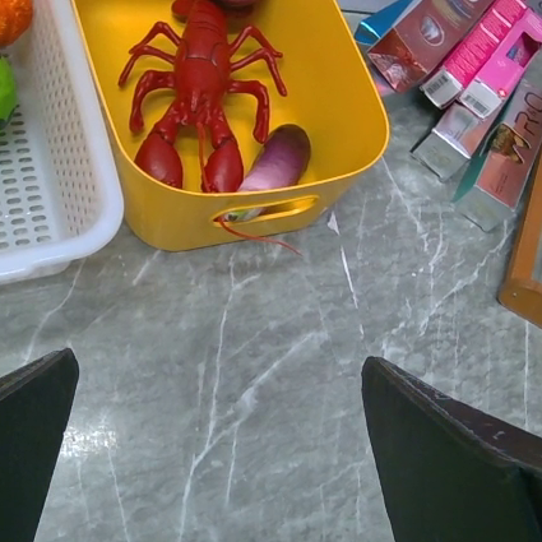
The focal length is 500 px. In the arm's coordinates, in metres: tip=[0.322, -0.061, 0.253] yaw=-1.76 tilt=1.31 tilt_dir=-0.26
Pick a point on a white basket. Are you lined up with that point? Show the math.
White basket: at (27, 204)
Going straight down, the gripper lands at: (151, 460)
Offset right in the image ≈ -0.117 m
Offset up in the image ≈ 0.192 m
Image right, in the arm's axes = (cos(yaw), sin(yaw)) = (cos(-1.76), sin(-1.76)) = (-0.188, -0.982)
Image up, in the arm's axes = (-sin(yaw), cos(yaw)) = (0.982, -0.188)
Move = offset right × image right + offset up × image up = -0.117 × (-0.188, -0.982) + 0.192 × (0.982, -0.188) = (0.211, 0.079) m
New position = tip + move = (0.322, -0.061) + (0.211, 0.079) = (0.533, 0.018) m
Distance to move = √(0.211² + 0.079²) = 0.225 m
Lined up (within 0.02 m)? 0.225 ≥ 0.02, so no
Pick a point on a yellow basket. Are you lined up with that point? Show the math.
Yellow basket: at (333, 100)
Going straight down, the gripper lands at: (151, 460)
Offset right in the image ≈ 0.124 m
Offset up in the image ≈ 0.294 m
Image right, in the arm's axes = (cos(yaw), sin(yaw)) = (cos(-1.76), sin(-1.76)) = (-0.188, -0.982)
Image up, in the arm's axes = (-sin(yaw), cos(yaw)) = (0.982, -0.188)
Move = offset right × image right + offset up × image up = 0.124 × (-0.188, -0.982) + 0.294 × (0.982, -0.188) = (0.265, -0.177) m
New position = tip + move = (0.322, -0.061) + (0.265, -0.177) = (0.587, -0.238) m
Distance to move = √(0.265² + (-0.177)²) = 0.319 m
Lined up (within 0.02 m)? 0.319 ≥ 0.02, so no
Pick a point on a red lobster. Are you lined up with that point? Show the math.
Red lobster: at (200, 79)
Going straight down, the gripper lands at: (151, 460)
Offset right in the image ≈ 0.010 m
Offset up in the image ≈ 0.299 m
Image right, in the arm's axes = (cos(yaw), sin(yaw)) = (cos(-1.76), sin(-1.76)) = (-0.188, -0.982)
Image up, in the arm's axes = (-sin(yaw), cos(yaw)) = (0.982, -0.188)
Move = offset right × image right + offset up × image up = 0.010 × (-0.188, -0.982) + 0.299 × (0.982, -0.188) = (0.292, -0.066) m
New position = tip + move = (0.322, -0.061) + (0.292, -0.066) = (0.614, -0.127) m
Distance to move = √(0.292² + (-0.066)²) = 0.299 m
Lined up (within 0.02 m)? 0.299 ≥ 0.02, so no
